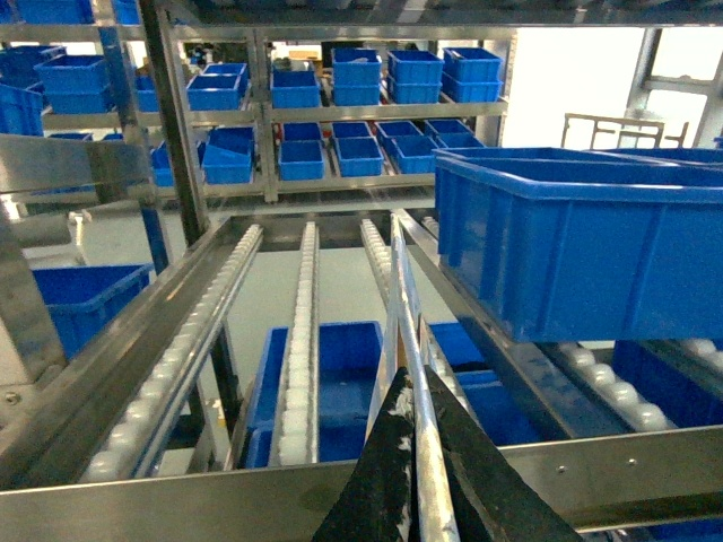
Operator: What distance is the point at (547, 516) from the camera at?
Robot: Its depth is about 6.2 centimetres.
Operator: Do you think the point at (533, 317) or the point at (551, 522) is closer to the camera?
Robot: The closer one is the point at (551, 522).
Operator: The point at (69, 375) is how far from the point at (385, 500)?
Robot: Looks like 50.6 centimetres.
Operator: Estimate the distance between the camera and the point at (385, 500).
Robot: Roughly 6.4 centimetres from the viewpoint.
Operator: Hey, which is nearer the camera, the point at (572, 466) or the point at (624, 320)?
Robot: Closer: the point at (572, 466)
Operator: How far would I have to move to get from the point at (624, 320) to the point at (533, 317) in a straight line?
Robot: I'd say 9.8 centimetres.
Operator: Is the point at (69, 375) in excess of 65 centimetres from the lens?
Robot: no
